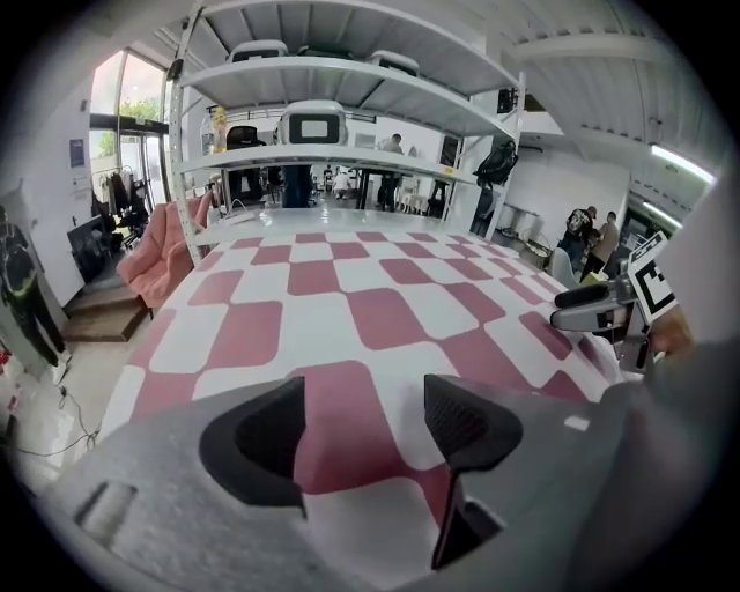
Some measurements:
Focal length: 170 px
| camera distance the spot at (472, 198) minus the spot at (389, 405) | 1293 mm. |
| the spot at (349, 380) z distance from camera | 186 mm. |
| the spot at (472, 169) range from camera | 1306 mm. |
